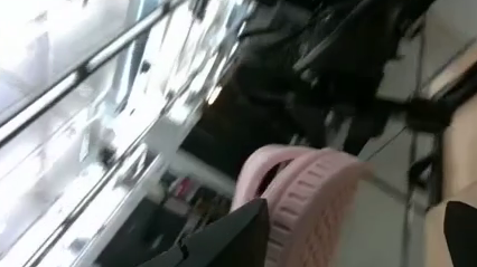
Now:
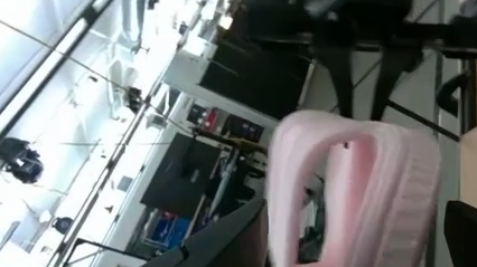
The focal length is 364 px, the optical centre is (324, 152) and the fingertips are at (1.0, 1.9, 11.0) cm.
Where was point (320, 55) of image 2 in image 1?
[301, 126]
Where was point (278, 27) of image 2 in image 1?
[271, 85]
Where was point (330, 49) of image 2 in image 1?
[310, 110]
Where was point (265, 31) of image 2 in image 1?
[256, 87]
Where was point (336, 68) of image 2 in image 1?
[313, 132]
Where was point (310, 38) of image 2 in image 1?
[293, 98]
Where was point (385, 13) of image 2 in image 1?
[360, 82]
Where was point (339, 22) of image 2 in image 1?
[320, 86]
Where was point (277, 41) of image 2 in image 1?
[265, 97]
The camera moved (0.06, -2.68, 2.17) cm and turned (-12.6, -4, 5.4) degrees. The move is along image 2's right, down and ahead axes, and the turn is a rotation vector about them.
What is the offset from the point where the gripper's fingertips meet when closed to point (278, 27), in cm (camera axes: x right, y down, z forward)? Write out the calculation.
Same point in image 1: (271, 85)
Lens distortion: small
Without the rotation = (271, 85) rotated by (12.6, 4, -5.4) degrees = (284, 3)
Shift in y = 3 - 27 = -24 px
Pixels from centre = 3 - 152 = -149 px
Depth = (focal length · move down - pixels from centre · move ahead) / shift = (364 · (-2.68) - (-149) · 2.17) / (-24) = (-975.52 - (-323.33)) / (-24) = -652.19 / (-24) = 27.2 cm
Right of the camera = (x - centre x) · depth / focal length = (278 - 324) · 27.2 / 364 = -3.4 cm
Down from the camera = (y - centre y) · depth / focal length = (27 - 152) · 27.2 / 364 = -9.3 cm
Offset = (right, down, depth) - fingertips = (-3.4, -9.3, 27.2) - (1.0, 1.9, 11.0) = (-4.4, -11.2, 16.2) cm
Would the fingertips close on that exact spot? no
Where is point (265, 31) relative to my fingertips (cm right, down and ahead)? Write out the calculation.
Same point in image 1: (256, 87)
Lens distortion: small
Without the rotation = (256, 87) rotated by (12.6, 4, -5.4) degrees = (269, 7)
Shift in y = 7 - 31 = -24 px
Pixels from centre = 7 - 152 = -145 px
Depth = (focal length · move down - pixels from centre · move ahead) / shift = (364 · (-2.68) - (-145) · 2.17) / (-24) = (-975.52 - (-314.65)) / (-24) = -660.87 / (-24) = 27.5 cm
Right of the camera = (x - centre x) · depth / focal length = (265 - 324) · 27.5 / 364 = -4.5 cm
Down from the camera = (y - centre y) · depth / focal length = (31 - 152) · 27.5 / 364 = -9.1 cm
Offset = (right, down, depth) - fingertips = (-4.5, -9.1, 27.5) - (1.0, 1.9, 11.0) = (-5.5, -11.0, 16.5) cm
Would the fingertips close on that exact spot? no
